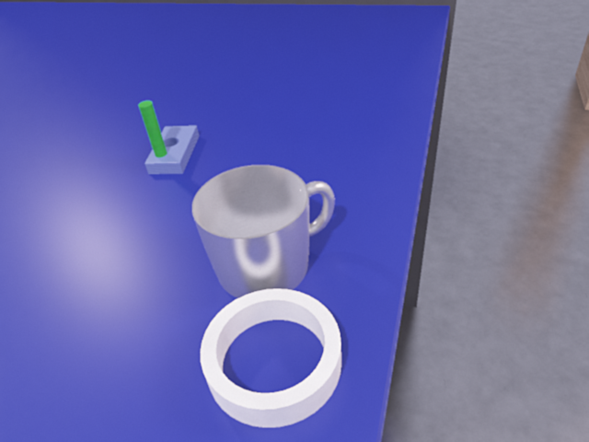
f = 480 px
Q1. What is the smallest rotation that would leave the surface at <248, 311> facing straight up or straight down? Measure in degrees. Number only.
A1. 89

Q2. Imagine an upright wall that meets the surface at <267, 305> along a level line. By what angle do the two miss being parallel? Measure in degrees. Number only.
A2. 1

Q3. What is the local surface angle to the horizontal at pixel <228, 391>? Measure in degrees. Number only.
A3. 0

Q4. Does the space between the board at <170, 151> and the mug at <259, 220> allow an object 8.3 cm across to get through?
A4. yes

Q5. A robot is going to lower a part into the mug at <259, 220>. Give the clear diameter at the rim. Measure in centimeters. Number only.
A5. 8.7

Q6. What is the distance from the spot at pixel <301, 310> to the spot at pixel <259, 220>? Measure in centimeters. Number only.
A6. 11.2

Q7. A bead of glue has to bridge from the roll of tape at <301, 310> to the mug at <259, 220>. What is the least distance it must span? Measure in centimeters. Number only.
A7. 0.7

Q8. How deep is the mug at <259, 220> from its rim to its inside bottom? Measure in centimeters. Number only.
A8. 7.2

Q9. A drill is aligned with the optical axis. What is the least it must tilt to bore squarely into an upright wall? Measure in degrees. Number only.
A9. 41

